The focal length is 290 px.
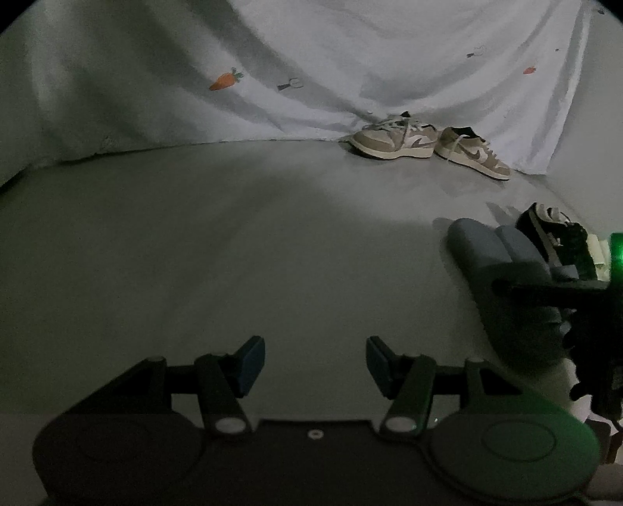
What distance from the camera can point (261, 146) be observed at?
537 mm

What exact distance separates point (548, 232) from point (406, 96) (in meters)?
0.46

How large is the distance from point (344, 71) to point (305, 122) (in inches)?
5.63

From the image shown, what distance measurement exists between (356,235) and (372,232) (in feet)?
0.09

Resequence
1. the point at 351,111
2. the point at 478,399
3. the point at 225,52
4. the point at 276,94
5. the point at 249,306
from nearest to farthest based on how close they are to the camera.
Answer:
the point at 478,399 → the point at 249,306 → the point at 225,52 → the point at 276,94 → the point at 351,111

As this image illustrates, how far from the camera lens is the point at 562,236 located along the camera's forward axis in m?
0.38

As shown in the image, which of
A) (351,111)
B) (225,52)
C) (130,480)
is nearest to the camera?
(130,480)

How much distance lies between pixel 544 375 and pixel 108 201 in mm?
639

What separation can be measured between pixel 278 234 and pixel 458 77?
67.2 centimetres

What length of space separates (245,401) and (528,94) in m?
1.12

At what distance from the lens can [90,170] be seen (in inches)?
15.57

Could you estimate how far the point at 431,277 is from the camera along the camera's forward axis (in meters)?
0.34

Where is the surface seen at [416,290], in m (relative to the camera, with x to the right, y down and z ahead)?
(0.118, 0.027, 0.325)

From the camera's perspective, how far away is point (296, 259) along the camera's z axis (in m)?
0.33

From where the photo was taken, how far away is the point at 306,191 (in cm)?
43.6

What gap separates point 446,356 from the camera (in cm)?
26.3

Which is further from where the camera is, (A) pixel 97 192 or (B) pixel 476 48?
(B) pixel 476 48

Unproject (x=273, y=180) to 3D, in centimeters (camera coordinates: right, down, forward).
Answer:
(-6.8, -14.0, 44.3)

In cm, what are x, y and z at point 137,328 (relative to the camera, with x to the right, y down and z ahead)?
(-16.4, 5.6, 22.3)

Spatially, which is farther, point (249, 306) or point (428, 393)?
point (249, 306)

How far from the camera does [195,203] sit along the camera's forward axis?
0.37 m

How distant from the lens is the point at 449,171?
64.5cm

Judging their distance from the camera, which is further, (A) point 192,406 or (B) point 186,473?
(A) point 192,406
